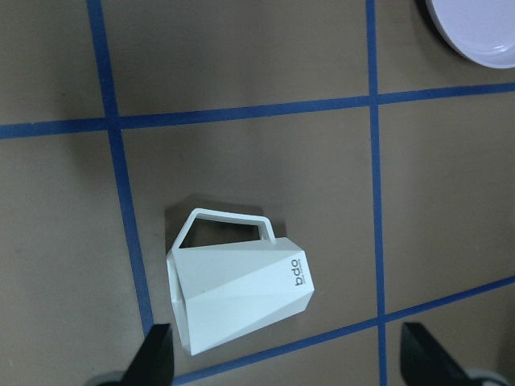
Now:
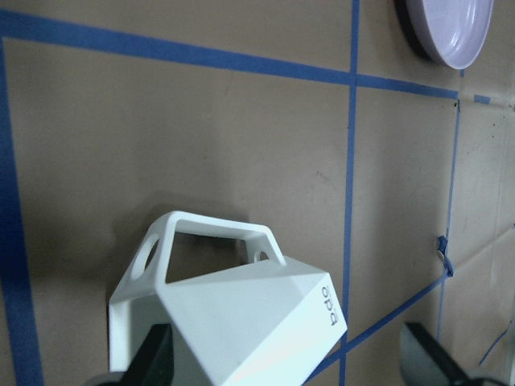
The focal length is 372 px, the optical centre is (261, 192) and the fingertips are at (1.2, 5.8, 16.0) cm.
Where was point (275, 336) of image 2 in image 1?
[236, 283]
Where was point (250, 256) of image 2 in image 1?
[260, 237]
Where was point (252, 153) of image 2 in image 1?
[271, 169]
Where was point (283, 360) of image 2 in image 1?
[242, 297]
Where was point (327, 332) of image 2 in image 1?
[290, 289]
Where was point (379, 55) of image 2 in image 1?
[406, 73]
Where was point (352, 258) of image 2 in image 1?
[385, 245]
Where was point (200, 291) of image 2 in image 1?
[197, 253]
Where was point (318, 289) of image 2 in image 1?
[287, 260]
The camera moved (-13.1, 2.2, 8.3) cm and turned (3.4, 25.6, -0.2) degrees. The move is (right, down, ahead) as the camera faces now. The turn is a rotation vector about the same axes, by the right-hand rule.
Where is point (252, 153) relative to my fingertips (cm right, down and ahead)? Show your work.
Same point in image 1: (271, 169)
Lens distortion: small
Without the rotation = (271, 169) rotated by (-3.4, -25.6, 0.2) degrees = (95, 190)
Shift in x = 95 - 252 = -157 px
Pixels from centre = 95 - 261 = -166 px
Depth = (focal length * move right - pixels from centre * move ahead) / shift = (372 * (-13.1) - (-166) * 8.3) / (-157) = (-4873.2 - (-1377.8)) / (-157) = -3495.4 / (-157) = 22.3 cm
Right of the camera = (x - centre x) * depth / focal length = (252 - 261) * 22.3 / 372 = -0.5 cm
Down from the camera = (y - centre y) * depth / focal length = (153 - 192) * 22.3 / 372 = -2.3 cm
Offset = (right, down, depth) - fingertips = (-0.5, -2.3, 22.3) - (1.2, 5.8, 16.0) = (-1.7, -8.1, 6.3) cm
Between the fingers? no
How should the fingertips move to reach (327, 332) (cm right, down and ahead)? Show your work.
Same point in image 1: (290, 289)
Lens distortion: small
Without the rotation = (290, 289) rotated by (-3.4, -25.6, 0.2) degrees = (116, 321)
Shift in x = 116 - 327 = -211 px
Pixels from centre = 116 - 261 = -145 px
Depth = (focal length * move right - pixels from centre * move ahead) / shift = (372 * (-13.1) - (-145) * 8.3) / (-211) = (-4873.2 - (-1203.5)) / (-211) = -3669.7 / (-211) = 17.4 cm
Right of the camera = (x - centre x) * depth / focal length = (327 - 261) * 17.4 / 372 = 3.1 cm
Down from the camera = (y - centre y) * depth / focal length = (332 - 192) * 17.4 / 372 = 6.5 cm
Offset = (right, down, depth) - fingertips = (3.1, 6.5, 17.4) - (1.2, 5.8, 16.0) = (1.9, 0.7, 1.4) cm
Between the fingers? maybe
